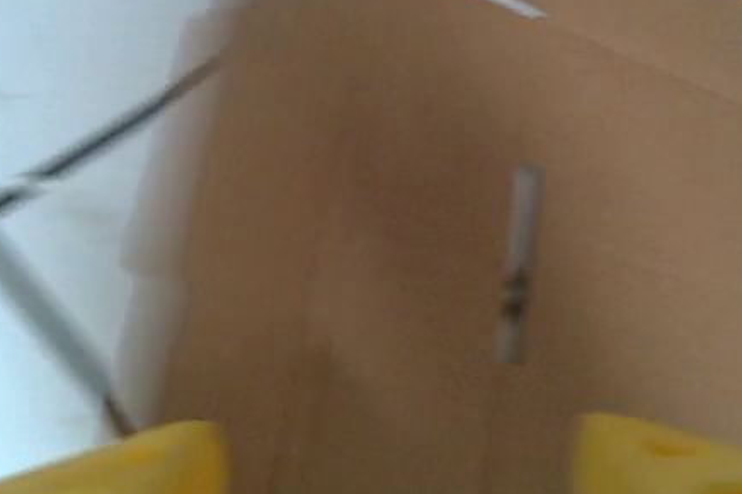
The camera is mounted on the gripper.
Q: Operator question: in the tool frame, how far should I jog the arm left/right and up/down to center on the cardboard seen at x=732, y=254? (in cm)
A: The gripper should go 12 centimeters right and 5 centimeters down.
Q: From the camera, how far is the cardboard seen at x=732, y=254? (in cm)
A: Estimated at 24 centimeters.
